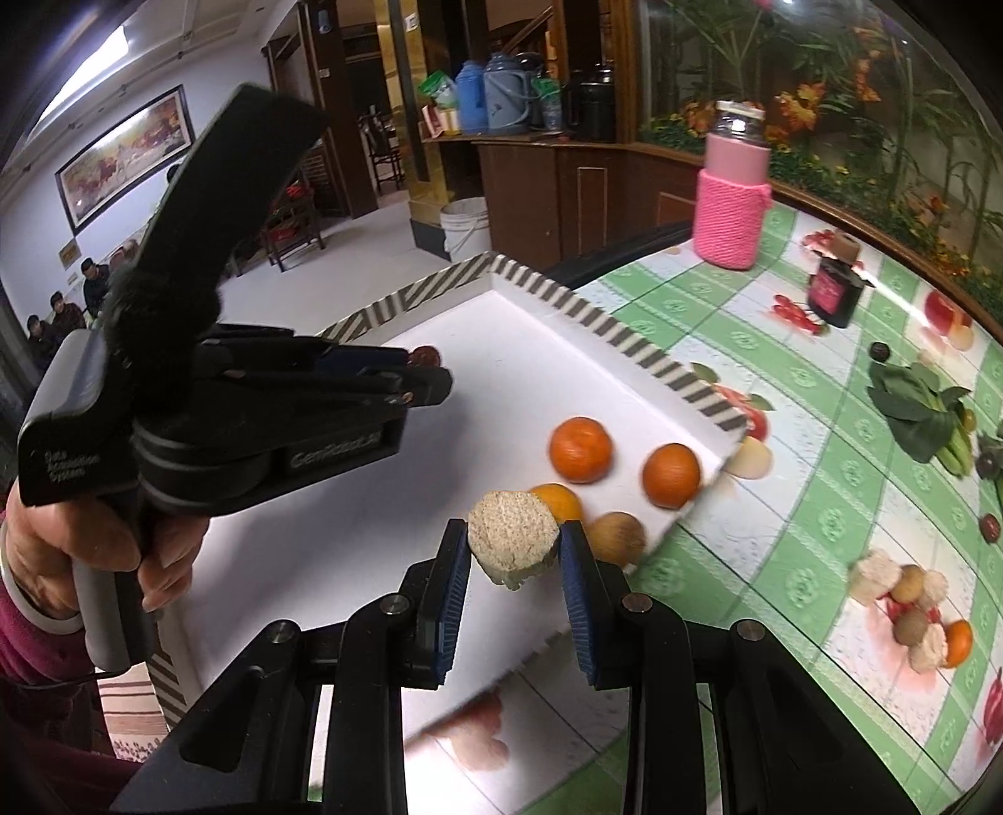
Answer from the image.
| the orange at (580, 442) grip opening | 3.1 cm |
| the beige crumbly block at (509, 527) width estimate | 2.6 cm |
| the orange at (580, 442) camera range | 18.0 cm |
